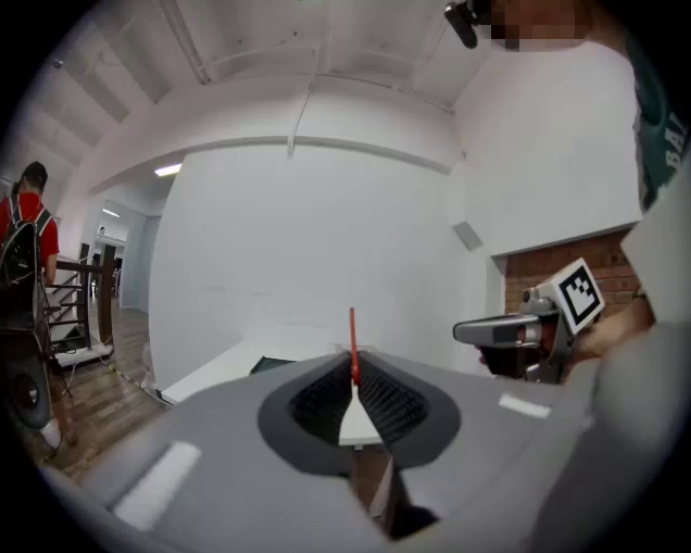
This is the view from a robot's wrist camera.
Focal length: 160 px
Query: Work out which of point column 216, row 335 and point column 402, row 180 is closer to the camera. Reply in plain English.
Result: I'd say point column 216, row 335.
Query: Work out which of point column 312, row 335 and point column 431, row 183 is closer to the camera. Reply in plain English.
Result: I'd say point column 312, row 335.
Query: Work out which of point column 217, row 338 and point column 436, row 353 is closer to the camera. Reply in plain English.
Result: I'd say point column 217, row 338.
